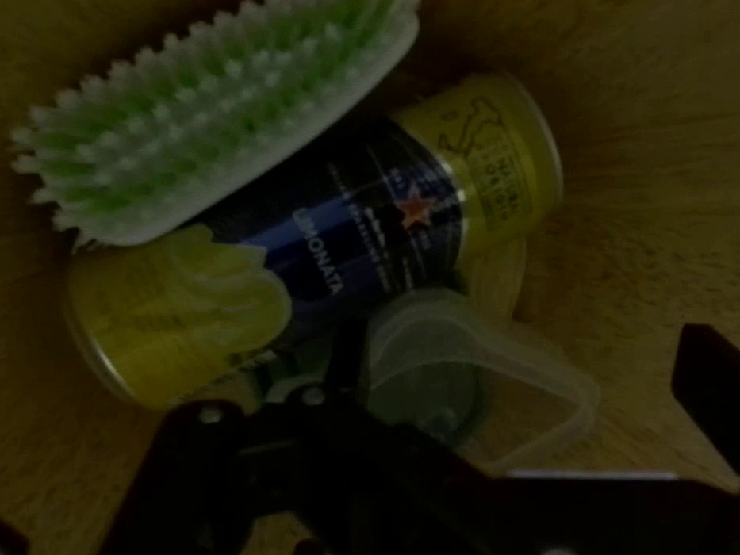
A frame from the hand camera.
The spot at pixel <511, 436> is at a depth of 23 cm.
Given the green-white brush located at <215, 127> and the spot at pixel <213, 416>, the farther one from the lens is the green-white brush located at <215, 127>.
Looking through the camera, the spot at pixel <444, 383> is about 23 cm away.
The spot at pixel <486, 455> lies at roughly 23 cm from the camera.
Of the two, the spot at pixel <487, 29> and the spot at pixel <87, 88>, the farther is the spot at pixel <487, 29>.
Seen from the camera, the spot at pixel <55, 143> lies at a depth of 14 cm.
